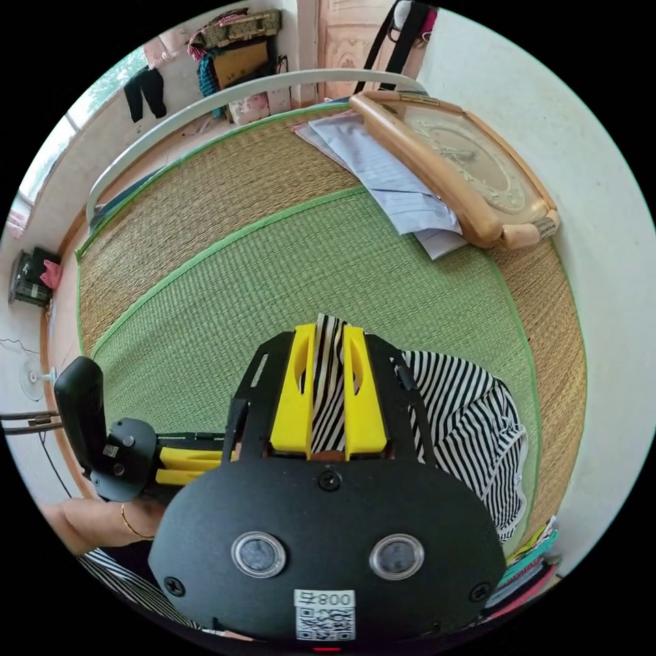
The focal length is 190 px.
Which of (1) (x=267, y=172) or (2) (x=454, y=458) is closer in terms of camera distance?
(2) (x=454, y=458)

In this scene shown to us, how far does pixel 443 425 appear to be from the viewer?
0.17m

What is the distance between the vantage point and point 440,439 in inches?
6.78

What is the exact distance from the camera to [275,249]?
0.19 meters

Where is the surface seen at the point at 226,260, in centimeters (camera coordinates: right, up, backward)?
(-11.8, 8.0, -19.1)

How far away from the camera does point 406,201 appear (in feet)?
0.58

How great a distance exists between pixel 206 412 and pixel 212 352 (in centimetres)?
6.7

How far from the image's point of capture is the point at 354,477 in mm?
44

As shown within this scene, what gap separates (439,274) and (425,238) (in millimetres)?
45

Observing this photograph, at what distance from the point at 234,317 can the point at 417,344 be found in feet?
0.64

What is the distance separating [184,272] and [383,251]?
0.24 m

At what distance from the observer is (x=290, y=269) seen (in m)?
0.19

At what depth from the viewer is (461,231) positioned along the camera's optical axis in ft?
0.57

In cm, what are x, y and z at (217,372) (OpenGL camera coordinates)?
(-11.8, -4.3, -17.9)

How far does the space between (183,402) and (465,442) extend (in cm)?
33.6

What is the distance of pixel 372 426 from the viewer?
0.212 feet

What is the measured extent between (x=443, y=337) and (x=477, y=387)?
75mm

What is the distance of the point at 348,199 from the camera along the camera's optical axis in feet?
0.66

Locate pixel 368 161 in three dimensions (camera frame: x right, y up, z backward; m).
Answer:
(0.051, 0.223, -0.190)
